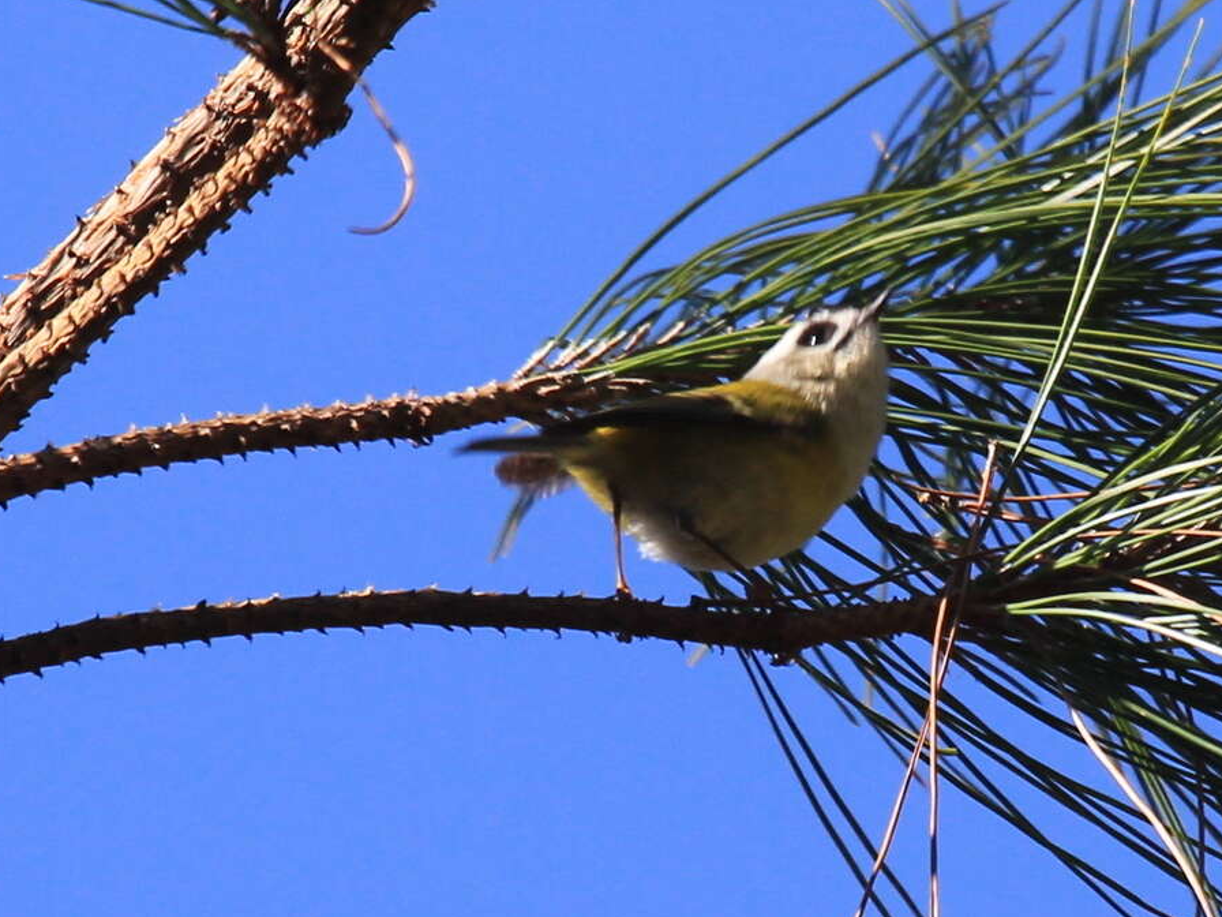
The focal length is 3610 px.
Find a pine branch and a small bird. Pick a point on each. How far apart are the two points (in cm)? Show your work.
Pine branch: at (381, 613), depth ≈ 71.7 cm
Small bird: at (722, 449), depth ≈ 85.8 cm
Gap in the image plane ≈ 6.8 cm
Depth gap = 85.8 − 71.7 = 14.1 cm
Distance = √(gap in the image plane² + depth gap²) = √(6.8² + 14.1²) = 15.7 cm
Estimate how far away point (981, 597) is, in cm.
72.5
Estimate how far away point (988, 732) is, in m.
0.78
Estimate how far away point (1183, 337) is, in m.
0.80
